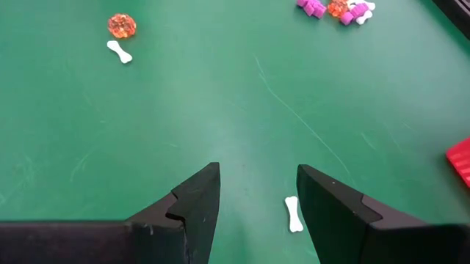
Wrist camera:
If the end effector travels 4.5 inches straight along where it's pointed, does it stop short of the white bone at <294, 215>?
No
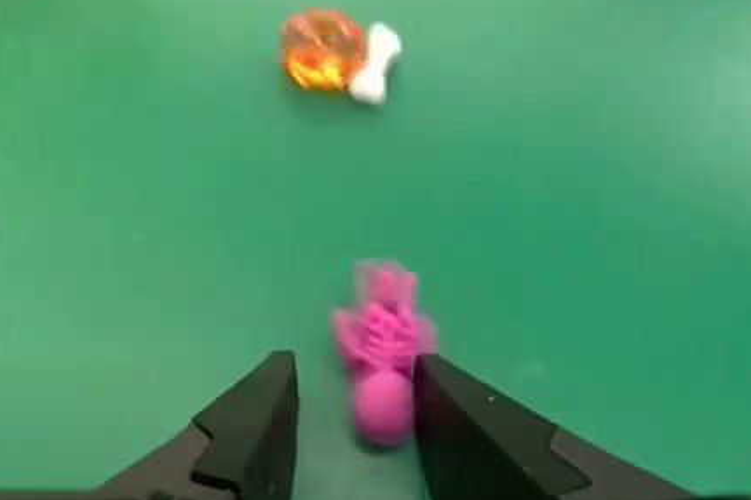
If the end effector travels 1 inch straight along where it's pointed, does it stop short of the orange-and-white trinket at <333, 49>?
Yes
